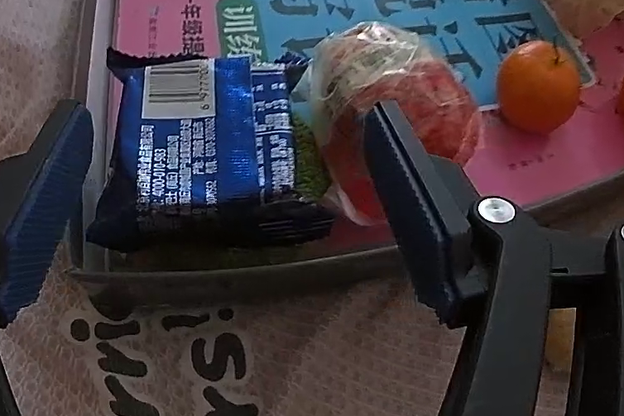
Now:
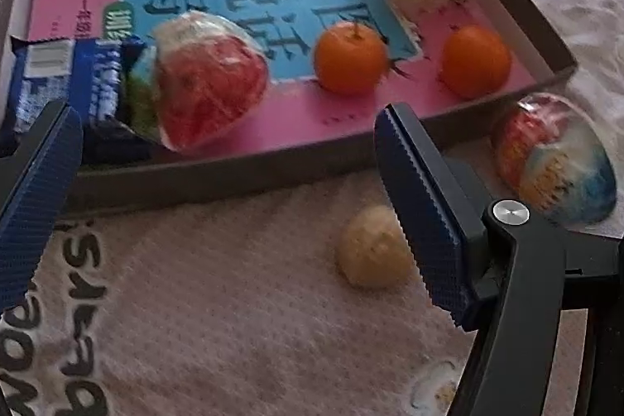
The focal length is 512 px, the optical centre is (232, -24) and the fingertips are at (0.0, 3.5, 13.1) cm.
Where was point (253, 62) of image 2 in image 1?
[466, 99]
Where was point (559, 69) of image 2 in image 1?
out of view
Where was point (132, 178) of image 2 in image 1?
[314, 272]
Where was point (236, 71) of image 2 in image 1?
[454, 115]
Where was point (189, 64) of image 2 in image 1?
[397, 107]
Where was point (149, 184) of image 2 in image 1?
[331, 275]
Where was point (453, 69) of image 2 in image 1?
out of view
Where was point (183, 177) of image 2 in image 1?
[379, 263]
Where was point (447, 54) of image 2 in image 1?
out of view
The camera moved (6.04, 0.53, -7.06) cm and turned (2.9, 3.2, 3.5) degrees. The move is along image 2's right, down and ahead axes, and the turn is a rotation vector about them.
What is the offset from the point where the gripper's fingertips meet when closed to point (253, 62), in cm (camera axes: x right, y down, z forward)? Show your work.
Match in image 1: (466, 99)
Lens distortion: too large to triangulate
Estimated depth ~ 22.2 cm
Right of the camera = (x - centre x) * depth / focal length = (253 - 232) * 22.2 / 512 = 0.9 cm
Down from the camera = (y - centre y) * depth / focal length = (62 - (-24)) * 22.2 / 512 = 3.7 cm
From the fingertips = (right, down, depth) - fingertips = (0.9, 3.7, 22.2) - (0.0, 3.5, 13.1) = (0.9, 0.2, 9.1) cm
Would closing now pinch that exact spot? no
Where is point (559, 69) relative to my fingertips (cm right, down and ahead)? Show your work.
Match in image 1: out of view, so can't triangulate
Estimated depth ~ 24.1 cm
Right of the camera ~ 18.3 cm
Down from the camera ~ 5.3 cm
From the fingertips = (right, down, depth) - fingertips = (18.3, 5.3, 24.1) - (0.0, 3.5, 13.1) = (18.3, 1.8, 11.0) cm
Would closing now pinch that exact spot? no
